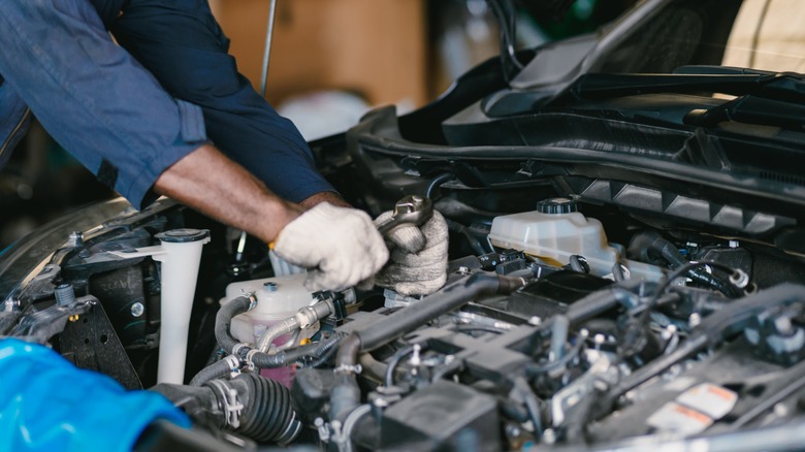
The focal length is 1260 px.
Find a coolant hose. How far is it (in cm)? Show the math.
Pixel: (406, 325)
Edge pixels: (331, 393), (521, 278)
Apparent span = √((521 − 331)² + (393 − 278)²) = 222 px
True span ≈ 20.8 cm
Depth = focal length × true span / apparent span = 1260 × 20.8 / 222 = 118.1 cm
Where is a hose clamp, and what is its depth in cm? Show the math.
Pixel: (228, 402)
Edge pixels: (218, 380), (238, 426)
Apparent span = √((238 − 218)² + (426 − 380)²) = 50 px
True span ≈ 4.8 cm
Depth = focal length × true span / apparent span = 1260 × 4.8 / 50 = 121.0 cm
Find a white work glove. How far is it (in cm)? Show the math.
Pixel: (332, 247)
Edge pixels: (277, 238), (387, 255)
Apparent span = √((387 − 277)² + (255 − 238)²) = 111 px
True span ≈ 10.9 cm
Depth = focal length × true span / apparent span = 1260 × 10.9 / 111 = 123.7 cm
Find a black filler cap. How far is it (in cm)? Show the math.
Pixel: (183, 235)
Edge pixels: (155, 236), (208, 233)
Apparent span = √((208 − 155)² + (236 − 233)²) = 53 px
True span ≈ 6.1 cm
Depth = focal length × true span / apparent span = 1260 × 6.1 / 53 = 145.0 cm
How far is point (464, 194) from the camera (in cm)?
152.0
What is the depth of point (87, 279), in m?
1.378
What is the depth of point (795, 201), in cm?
112.2
